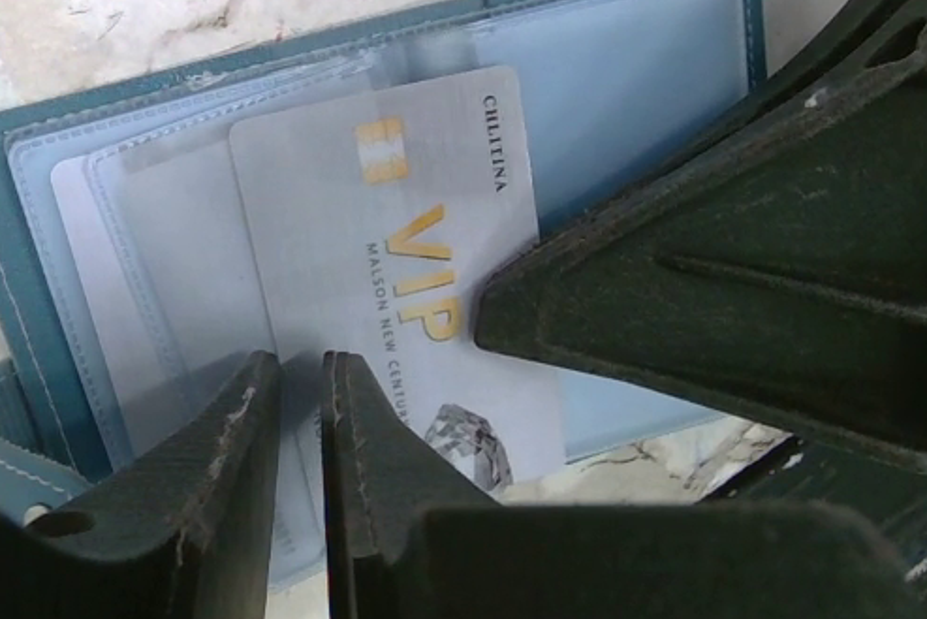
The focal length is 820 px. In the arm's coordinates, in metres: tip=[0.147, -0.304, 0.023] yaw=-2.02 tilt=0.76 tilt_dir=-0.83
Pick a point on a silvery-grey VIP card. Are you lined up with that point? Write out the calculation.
Silvery-grey VIP card: pixel (384, 174)
Spot straight below the gripper: (298, 364)
Gap right in the picture ≈ 0.016 m
Gap up in the picture ≈ 0.036 m
Picture right, in the arm's axes = (cos(yaw), sin(yaw)) = (cos(-2.02), sin(-2.02)) = (-0.434, -0.901)
Picture up, in the arm's axes = (-sin(yaw), cos(yaw)) = (0.901, -0.434)
Move = gap right × picture right + gap up × picture up = 0.016 × (-0.434, -0.901) + 0.036 × (0.901, -0.434) = (0.025, -0.030) m
Target = tip + move = (0.147, -0.304) + (0.025, -0.030) = (0.172, -0.334) m
Length of the move = √(0.025² + (-0.030)²) = 0.039 m
Lined up (within 0.02 m)? 0.039 ≥ 0.02, so no
